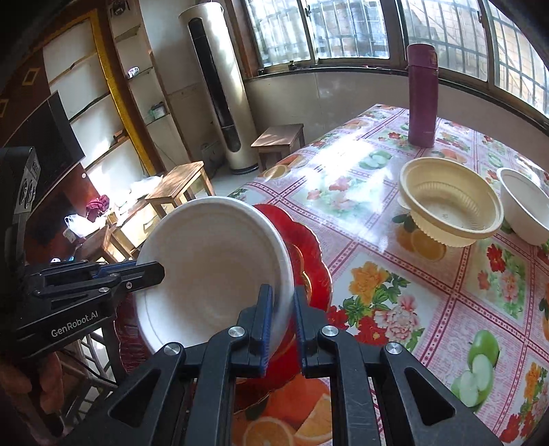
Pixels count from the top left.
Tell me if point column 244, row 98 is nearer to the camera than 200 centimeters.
Yes
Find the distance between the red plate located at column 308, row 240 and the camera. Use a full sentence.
The red plate located at column 308, row 240 sits 17.5 centimeters from the camera.
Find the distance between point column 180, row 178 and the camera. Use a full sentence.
Point column 180, row 178 lies at roughly 111.5 centimeters from the camera.
